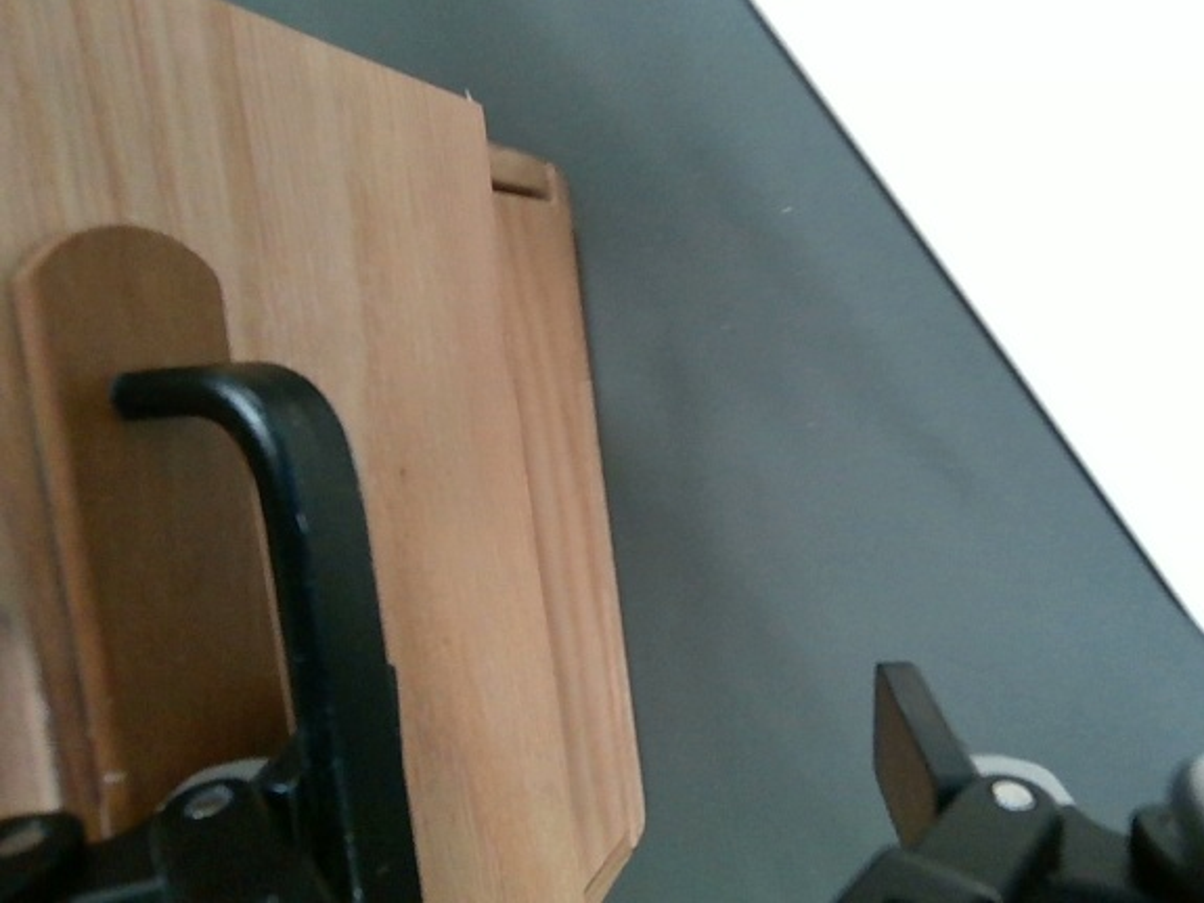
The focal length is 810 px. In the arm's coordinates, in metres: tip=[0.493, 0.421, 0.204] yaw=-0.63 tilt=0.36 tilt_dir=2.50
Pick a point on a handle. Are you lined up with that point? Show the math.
Handle: at (315, 549)
Where the gripper would land: (837, 457)
Offset right in the image ~ -0.024 m
Offset up in the image ~ 0.038 m (measured in the arm's xy plane; from this camera angle, the point appears below the landing spot)
Image right, in the arm's axes = (cos(yaw), sin(yaw)) = (cos(-0.63), sin(-0.63)) = (0.808, -0.589)
Image up, in the arm's axes = (-sin(yaw), cos(yaw)) = (0.589, 0.808)
Move = offset right * image right + offset up * image up = -0.024 * (0.808, -0.589) + 0.038 * (0.589, 0.808) = (0.003, 0.045) m
New position = tip + move = (0.493, 0.421) + (0.003, 0.045) = (0.496, 0.466) m
Length of the move = sqrt(0.003**2 + 0.045**2) = 0.045 m
Lined up (within 0.02 m)? 0.045 >= 0.02, so no
